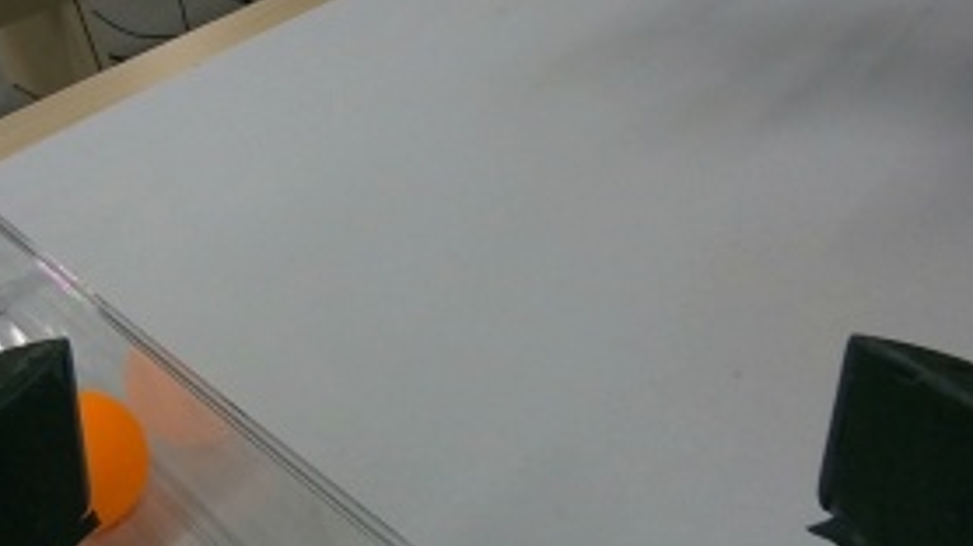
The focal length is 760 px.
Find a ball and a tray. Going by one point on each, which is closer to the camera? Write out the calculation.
Ball: pixel (113, 460), depth ~ 22.0 cm
Tray: pixel (176, 365), depth ~ 17.4 cm
Depths: 17.4 < 22.0
Closer to the camera: tray
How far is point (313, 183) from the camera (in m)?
0.36
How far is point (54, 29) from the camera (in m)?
1.10
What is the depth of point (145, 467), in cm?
22.9
